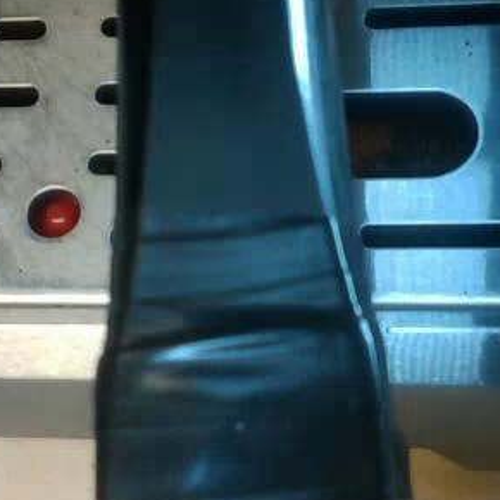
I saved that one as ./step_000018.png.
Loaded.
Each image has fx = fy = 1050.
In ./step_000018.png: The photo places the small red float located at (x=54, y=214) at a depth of 21.2 centimetres.
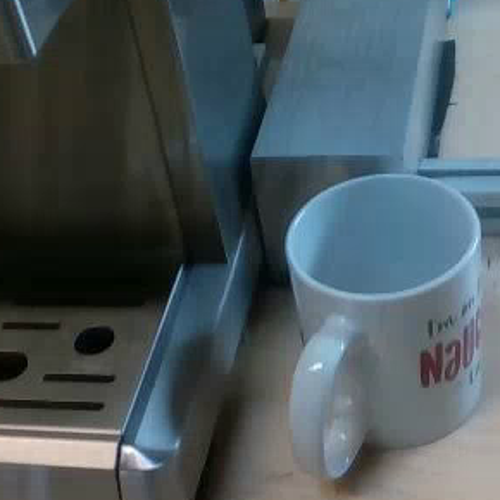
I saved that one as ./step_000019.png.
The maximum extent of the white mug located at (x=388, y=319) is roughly 12.2 centimetres.
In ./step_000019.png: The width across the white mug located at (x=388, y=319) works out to 7.7 centimetres.
